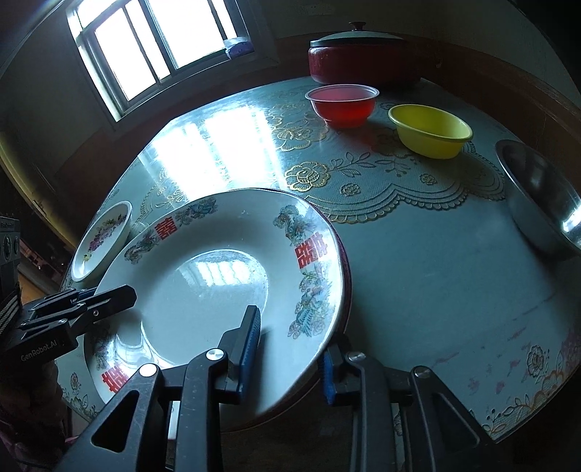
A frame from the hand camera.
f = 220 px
- Range to the spot at (365, 148)? [cm]
= 25.8
- How far is the spot at (394, 232) from where the picture was taken? [cm]
= 17.5
- Range to the spot at (190, 315)? [cm]
= 15.2
- How far into the scene is the spot at (302, 348), counting from the camera? [cm]
= 9.7
- As seen in the photo, which lies farther from the camera: the spot at (206, 365) or the spot at (199, 263)?
= spot at (199, 263)
- What is the distance between the camera and the spot at (410, 108)? [cm]
= 23.4
- distance the spot at (199, 263) and the spot at (410, 108)
[cm]
= 33.6
